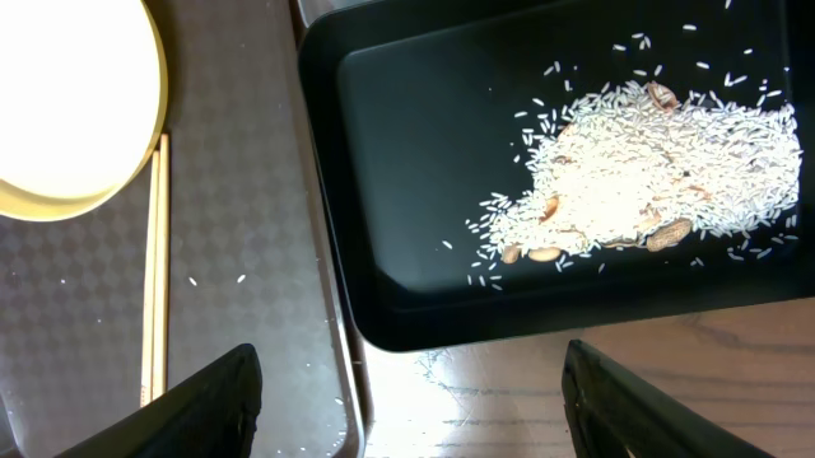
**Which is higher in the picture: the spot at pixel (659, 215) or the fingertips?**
the spot at pixel (659, 215)

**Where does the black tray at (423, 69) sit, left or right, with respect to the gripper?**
right

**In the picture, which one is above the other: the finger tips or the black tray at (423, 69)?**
the black tray at (423, 69)

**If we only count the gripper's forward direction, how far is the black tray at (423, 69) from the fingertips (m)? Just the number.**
0.190

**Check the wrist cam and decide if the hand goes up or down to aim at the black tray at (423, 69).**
up

